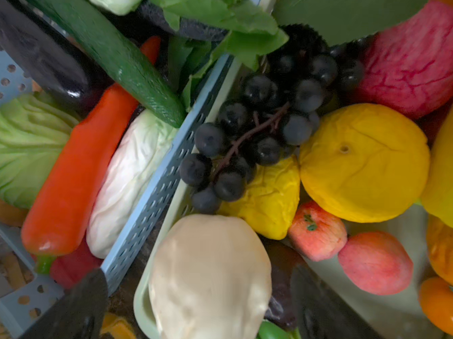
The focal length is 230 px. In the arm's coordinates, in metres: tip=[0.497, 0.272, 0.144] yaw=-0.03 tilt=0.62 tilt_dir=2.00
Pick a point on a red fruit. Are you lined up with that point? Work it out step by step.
Red fruit: at (374, 260)
Going straight down, the gripper lands at: (205, 266)
Error right in the image: about 0.093 m
Error up in the image: about -0.012 m (measured in the arm's xy plane; from this camera angle, the point appears above the landing spot)
Image right, in the arm's axes = (cos(yaw), sin(yaw)) = (cos(-0.03), sin(-0.03)) = (1.000, -0.030)
Image up, in the arm's axes = (-sin(yaw), cos(yaw)) = (0.030, 1.000)
Move = error right * image right + error up * image up = 0.093 * (1.000, -0.030) + (-0.012) * (0.030, 1.000) = (0.093, -0.015) m
New position = tip + move = (0.497, 0.272) + (0.093, -0.015) = (0.590, 0.257) m
Length of the move = sqrt(0.093^2 + (-0.015)^2) = 0.094 m
Lined up (within 0.02 m)? 0.094 >= 0.02, so no
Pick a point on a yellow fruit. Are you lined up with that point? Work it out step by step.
Yellow fruit: at (365, 154)
Going straight down, the gripper lands at: (205, 266)
Error right in the image: about 0.081 m
Error up in the image: about 0.050 m
Image right, in the arm's axes = (cos(yaw), sin(yaw)) = (cos(-0.03), sin(-0.03)) = (1.000, -0.030)
Image up, in the arm's axes = (-sin(yaw), cos(yaw)) = (0.030, 1.000)
Move = error right * image right + error up * image up = 0.081 * (1.000, -0.030) + 0.050 * (0.030, 1.000) = (0.083, 0.048) m
New position = tip + move = (0.497, 0.272) + (0.083, 0.048) = (0.580, 0.320) m
Length of the move = sqrt(0.083^2 + 0.048^2) = 0.096 m
Lined up (within 0.02 m)? 0.096 >= 0.02, so no
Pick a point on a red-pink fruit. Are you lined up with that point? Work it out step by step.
Red-pink fruit: at (420, 56)
Going straight down, the gripper lands at: (205, 266)
Error right in the image: about 0.112 m
Error up in the image: about 0.101 m
Image right, in the arm's axes = (cos(yaw), sin(yaw)) = (cos(-0.03), sin(-0.03)) = (1.000, -0.030)
Image up, in the arm's axes = (-sin(yaw), cos(yaw)) = (0.030, 1.000)
Move = error right * image right + error up * image up = 0.112 * (1.000, -0.030) + 0.101 * (0.030, 1.000) = (0.115, 0.098) m
New position = tip + move = (0.497, 0.272) + (0.115, 0.098) = (0.612, 0.370) m
Length of the move = sqrt(0.115^2 + 0.098^2) = 0.151 m
Lined up (within 0.02 m)? 0.151 >= 0.02, so no
